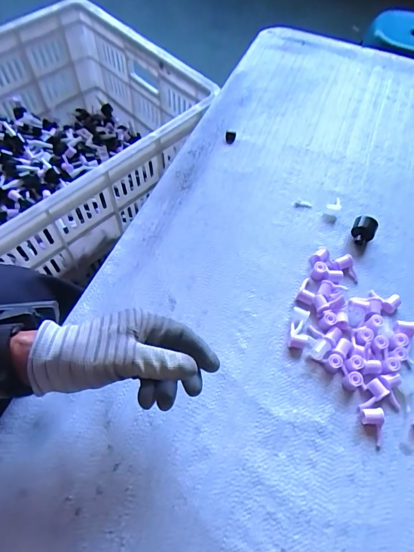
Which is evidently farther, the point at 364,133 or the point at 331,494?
the point at 364,133

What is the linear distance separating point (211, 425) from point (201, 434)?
1.4cm

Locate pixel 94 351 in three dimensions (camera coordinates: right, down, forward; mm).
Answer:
(-92, 61, 305)

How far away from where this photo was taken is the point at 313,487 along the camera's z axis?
0.374 metres

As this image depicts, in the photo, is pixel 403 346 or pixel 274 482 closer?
pixel 274 482

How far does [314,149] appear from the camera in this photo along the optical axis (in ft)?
1.940

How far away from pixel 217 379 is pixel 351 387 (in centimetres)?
14.9

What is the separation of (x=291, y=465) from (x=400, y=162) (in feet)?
1.554

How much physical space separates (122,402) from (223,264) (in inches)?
8.21

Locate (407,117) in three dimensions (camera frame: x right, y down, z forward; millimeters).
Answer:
(341, -269, 640)

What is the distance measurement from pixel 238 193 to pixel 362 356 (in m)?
0.278

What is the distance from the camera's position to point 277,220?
0.531 meters

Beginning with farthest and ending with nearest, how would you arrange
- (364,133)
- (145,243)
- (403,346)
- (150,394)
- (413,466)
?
(364,133)
(145,243)
(403,346)
(413,466)
(150,394)

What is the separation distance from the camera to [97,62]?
2.949 ft

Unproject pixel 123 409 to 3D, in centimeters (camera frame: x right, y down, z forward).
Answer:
(-9.1, 14.4, 40.7)

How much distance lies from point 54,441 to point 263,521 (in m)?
0.223

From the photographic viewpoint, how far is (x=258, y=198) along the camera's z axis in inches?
21.61

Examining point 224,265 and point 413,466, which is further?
point 224,265

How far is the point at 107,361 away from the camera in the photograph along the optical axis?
0.991 feet

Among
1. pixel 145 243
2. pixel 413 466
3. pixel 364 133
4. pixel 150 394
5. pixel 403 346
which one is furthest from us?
pixel 364 133

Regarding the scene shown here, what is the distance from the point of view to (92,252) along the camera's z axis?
74.9 cm

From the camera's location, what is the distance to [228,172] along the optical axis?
574 millimetres

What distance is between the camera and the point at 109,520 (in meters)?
0.356
